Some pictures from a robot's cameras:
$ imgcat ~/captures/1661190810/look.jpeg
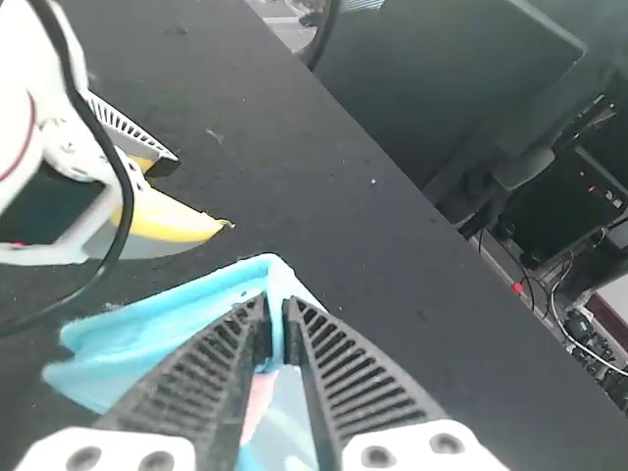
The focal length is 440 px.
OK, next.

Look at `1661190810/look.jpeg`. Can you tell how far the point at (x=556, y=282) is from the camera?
158.9 cm.
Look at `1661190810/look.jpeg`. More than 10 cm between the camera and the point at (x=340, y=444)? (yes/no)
No.
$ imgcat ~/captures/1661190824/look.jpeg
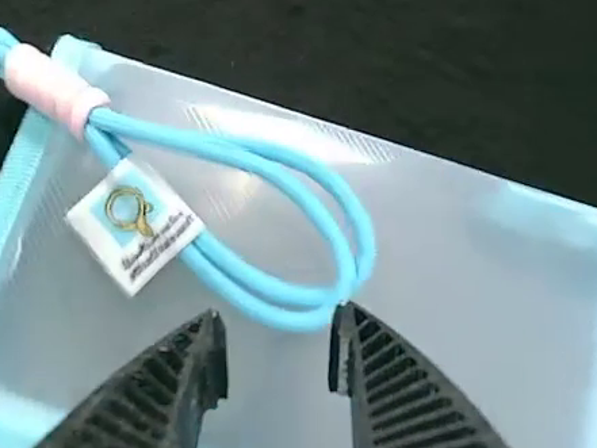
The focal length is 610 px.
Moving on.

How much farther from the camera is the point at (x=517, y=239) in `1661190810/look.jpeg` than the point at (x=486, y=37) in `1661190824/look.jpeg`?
129.8 cm.
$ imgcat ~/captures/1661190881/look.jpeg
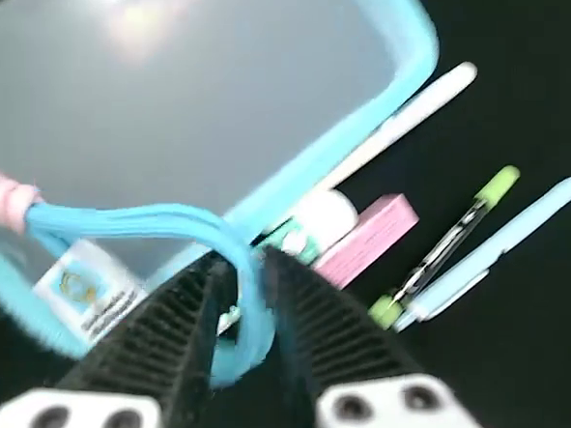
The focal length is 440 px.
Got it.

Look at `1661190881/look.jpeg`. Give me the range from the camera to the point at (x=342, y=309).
10.6 cm.
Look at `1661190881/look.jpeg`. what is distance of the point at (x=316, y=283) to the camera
11.7 cm.
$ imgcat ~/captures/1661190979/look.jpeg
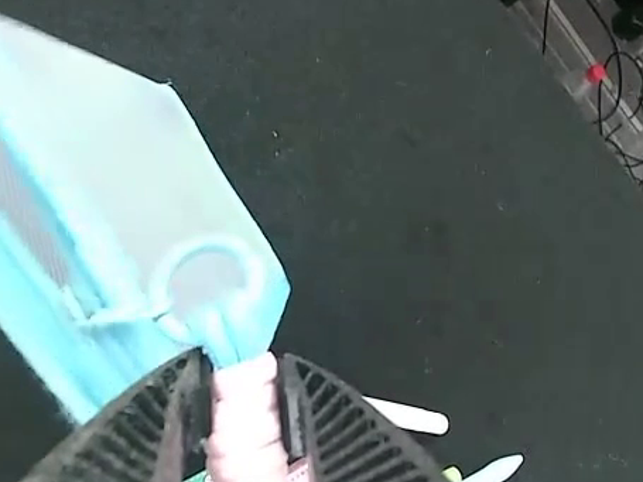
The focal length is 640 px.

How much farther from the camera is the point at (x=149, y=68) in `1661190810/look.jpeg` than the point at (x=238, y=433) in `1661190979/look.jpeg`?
34.4 cm.
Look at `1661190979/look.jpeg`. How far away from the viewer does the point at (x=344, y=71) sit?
38.7 cm.
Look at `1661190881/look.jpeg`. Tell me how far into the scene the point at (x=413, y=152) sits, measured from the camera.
22.2 cm.
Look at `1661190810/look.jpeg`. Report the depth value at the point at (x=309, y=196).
45.3 cm.
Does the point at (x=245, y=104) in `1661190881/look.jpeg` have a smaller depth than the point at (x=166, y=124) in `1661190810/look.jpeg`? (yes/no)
Yes.
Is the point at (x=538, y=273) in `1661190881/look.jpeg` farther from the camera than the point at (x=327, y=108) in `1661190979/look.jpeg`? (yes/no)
No.
